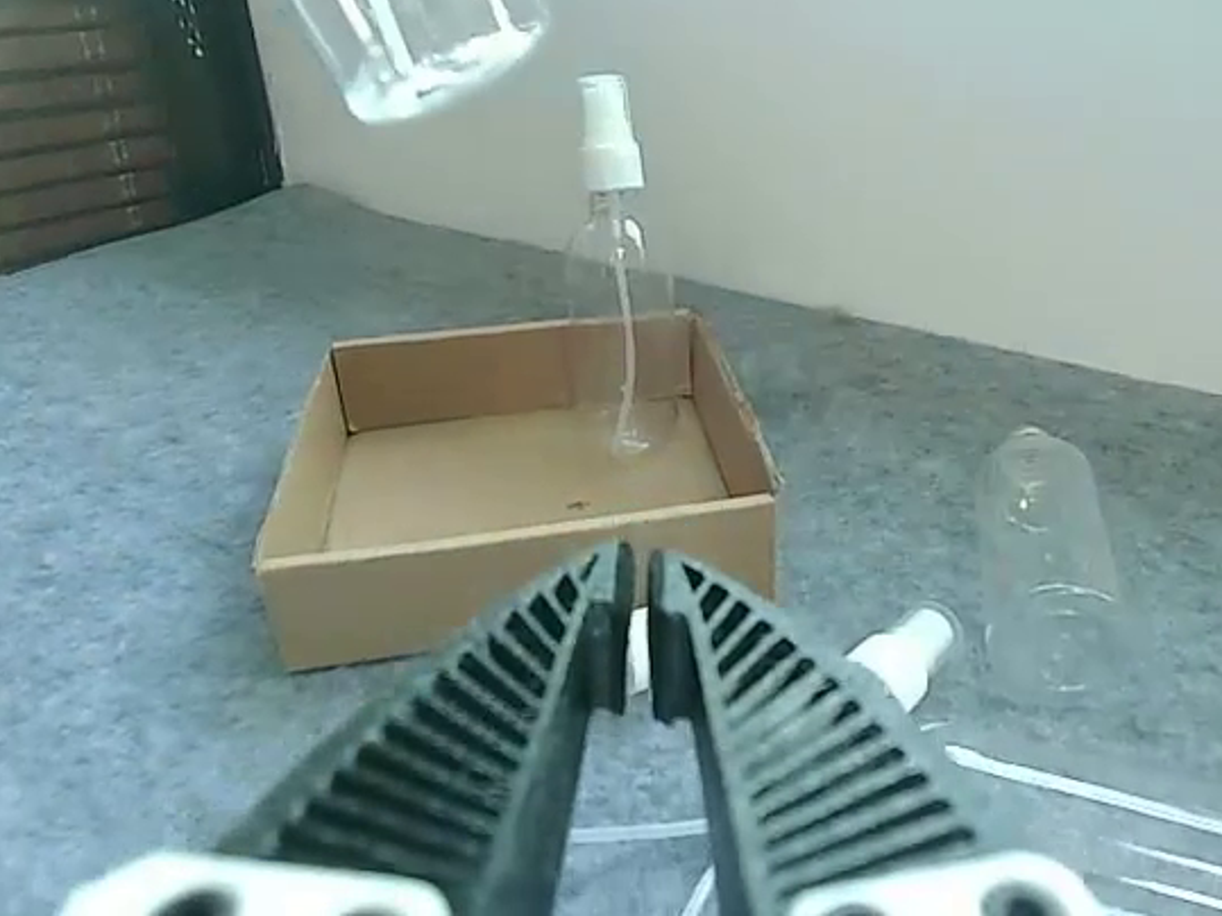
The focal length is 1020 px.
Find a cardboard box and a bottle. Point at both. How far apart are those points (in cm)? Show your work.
Cardboard box: at (445, 475), depth ≈ 39.7 cm
Bottle: at (622, 293), depth ≈ 37.9 cm
Offset in the image plane ≈ 9.9 cm
Depth offset = 39.7 − 37.9 = 1.8 cm
Straight-line distance = √(offset in the image plane² + depth offset²) = √(9.9² + 1.8²) = 10.1 cm
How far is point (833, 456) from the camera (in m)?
0.405
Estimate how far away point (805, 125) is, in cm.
49.5
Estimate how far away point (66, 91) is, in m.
0.632
